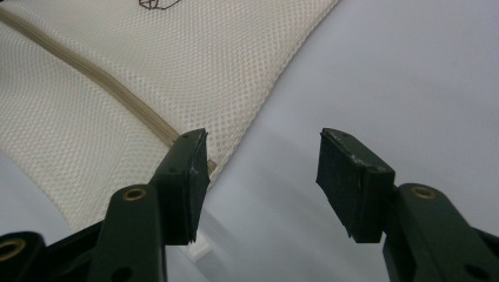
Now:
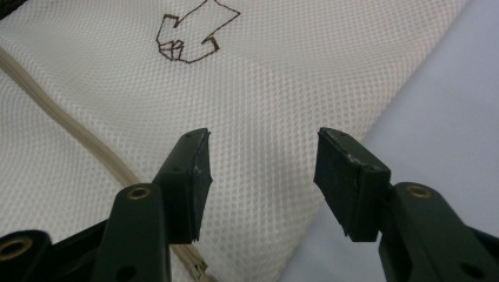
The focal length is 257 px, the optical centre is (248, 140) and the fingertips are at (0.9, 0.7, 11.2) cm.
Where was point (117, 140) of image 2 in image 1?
[116, 66]
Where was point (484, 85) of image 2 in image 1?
out of view
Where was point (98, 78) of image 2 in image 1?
[92, 23]
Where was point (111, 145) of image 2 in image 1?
[110, 69]
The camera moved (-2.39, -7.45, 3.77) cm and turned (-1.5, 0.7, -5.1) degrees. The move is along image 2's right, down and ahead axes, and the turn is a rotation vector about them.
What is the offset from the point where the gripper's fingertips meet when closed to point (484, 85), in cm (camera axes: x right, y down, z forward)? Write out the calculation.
In image 1: out of view, so can't triangulate
Estimated depth ≈ 15.7 cm
Right of the camera = (x − centre x) × depth ÷ focal length = (484 − 248) × 15.7 ÷ 257 = 14.4 cm
Down from the camera = (y − centre y) × depth ÷ focal length = (85 − 140) × 15.7 ÷ 257 = -3.4 cm
From the fingertips = (right, down, depth) − fingertips = (14.4, -3.4, 15.7) − (0.9, 0.7, 11.2) = (13.5, -4.1, 4.5) cm
Between the fingers? no
